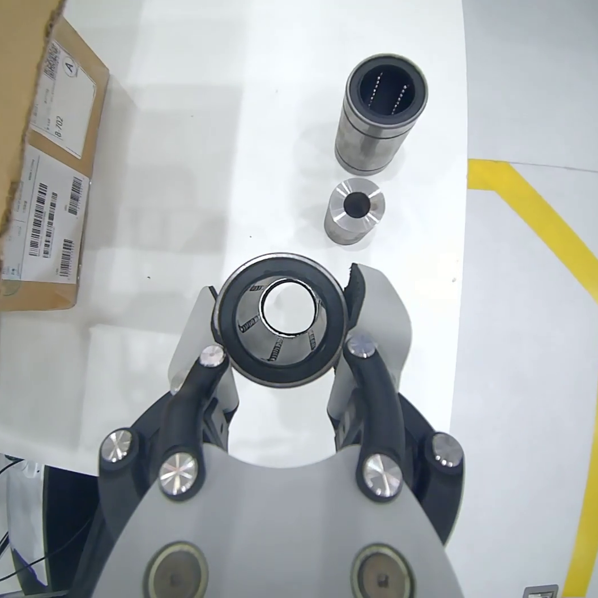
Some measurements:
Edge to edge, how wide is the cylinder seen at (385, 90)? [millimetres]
~46 mm

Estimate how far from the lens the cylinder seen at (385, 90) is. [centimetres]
~18.0 cm

